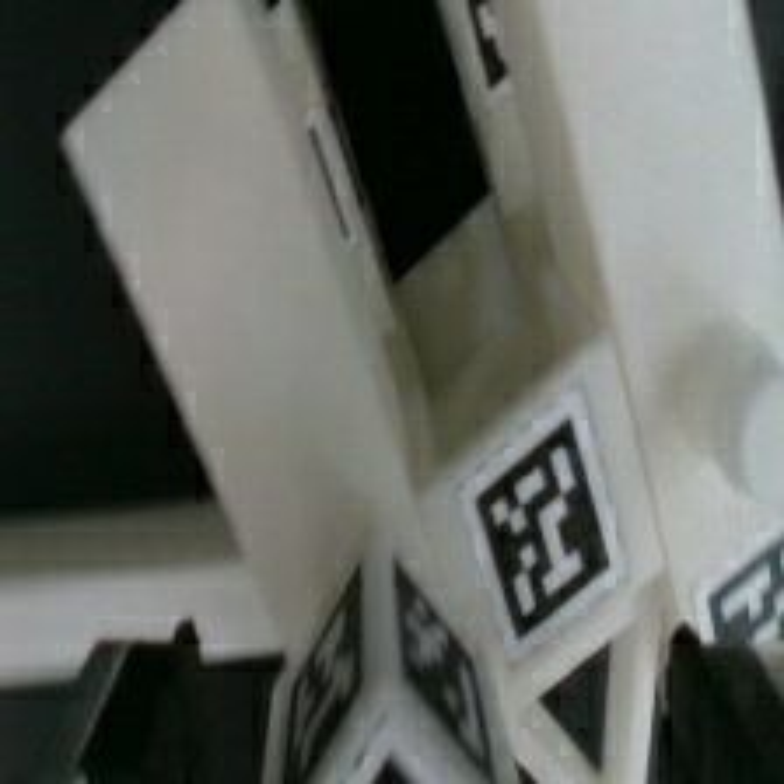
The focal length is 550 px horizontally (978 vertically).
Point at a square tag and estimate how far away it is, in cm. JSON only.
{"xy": [540, 519], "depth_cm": 10.8}
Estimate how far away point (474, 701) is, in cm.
9.6
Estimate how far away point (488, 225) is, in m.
0.194
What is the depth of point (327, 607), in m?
0.104
